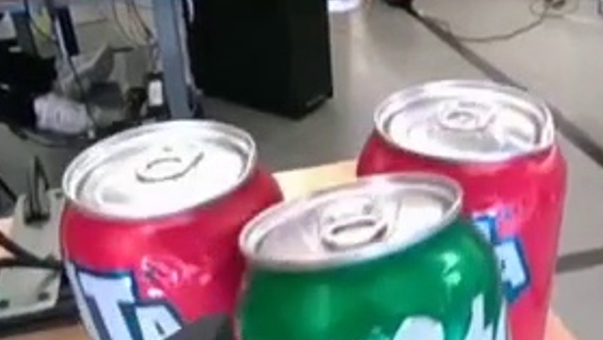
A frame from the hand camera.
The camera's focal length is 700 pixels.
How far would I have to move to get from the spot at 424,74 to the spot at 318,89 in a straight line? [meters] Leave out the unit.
0.581
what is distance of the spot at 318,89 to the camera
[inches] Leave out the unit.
111.4
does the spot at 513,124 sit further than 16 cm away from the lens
yes
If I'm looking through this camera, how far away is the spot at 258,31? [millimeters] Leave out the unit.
2693
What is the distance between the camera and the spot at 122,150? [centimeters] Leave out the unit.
20.9
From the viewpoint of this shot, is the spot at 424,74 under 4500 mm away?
yes
